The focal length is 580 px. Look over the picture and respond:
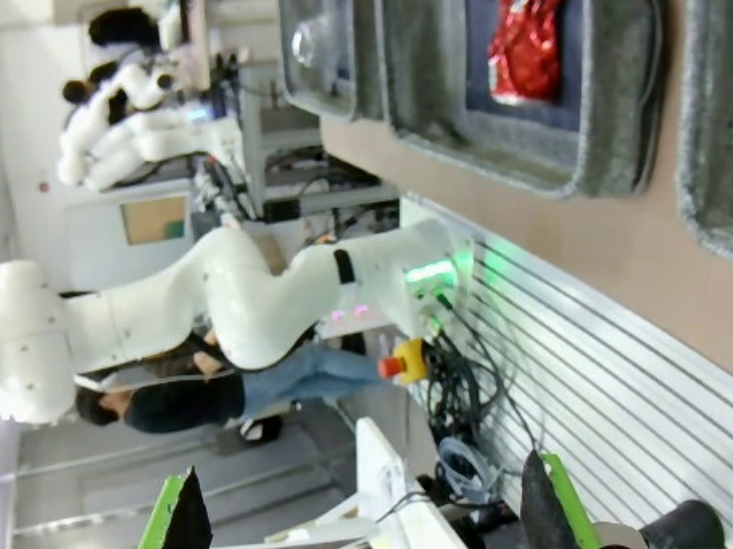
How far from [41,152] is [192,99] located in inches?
149.74

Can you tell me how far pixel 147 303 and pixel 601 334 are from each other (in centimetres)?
60.7

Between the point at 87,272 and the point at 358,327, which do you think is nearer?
the point at 358,327

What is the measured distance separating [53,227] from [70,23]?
2.08 m

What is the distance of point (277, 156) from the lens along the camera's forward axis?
2.53m

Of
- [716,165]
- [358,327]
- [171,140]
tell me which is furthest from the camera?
[358,327]

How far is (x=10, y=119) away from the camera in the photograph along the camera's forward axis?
16.046 feet

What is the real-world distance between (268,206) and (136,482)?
8.548 ft

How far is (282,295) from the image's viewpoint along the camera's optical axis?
838 millimetres

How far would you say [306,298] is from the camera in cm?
85.9

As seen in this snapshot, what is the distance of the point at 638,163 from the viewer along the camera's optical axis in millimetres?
381

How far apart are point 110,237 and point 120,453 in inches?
87.73

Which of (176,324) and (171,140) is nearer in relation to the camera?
(176,324)

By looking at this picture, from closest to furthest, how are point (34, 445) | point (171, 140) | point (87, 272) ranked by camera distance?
point (171, 140), point (34, 445), point (87, 272)

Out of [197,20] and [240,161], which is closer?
[197,20]

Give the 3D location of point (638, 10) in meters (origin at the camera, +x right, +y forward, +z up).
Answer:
(0.176, 0.330, 0.174)

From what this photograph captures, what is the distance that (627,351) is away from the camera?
0.63m

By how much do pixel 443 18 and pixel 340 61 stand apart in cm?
32.4

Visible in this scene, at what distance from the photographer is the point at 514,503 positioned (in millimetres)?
898

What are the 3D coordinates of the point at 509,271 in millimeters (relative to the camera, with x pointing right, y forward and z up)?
(203, 823, 6)

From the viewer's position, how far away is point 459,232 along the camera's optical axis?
91.3 cm

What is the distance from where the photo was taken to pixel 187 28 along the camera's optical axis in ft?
6.89

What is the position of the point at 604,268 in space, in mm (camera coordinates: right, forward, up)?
(193, 453, 8)
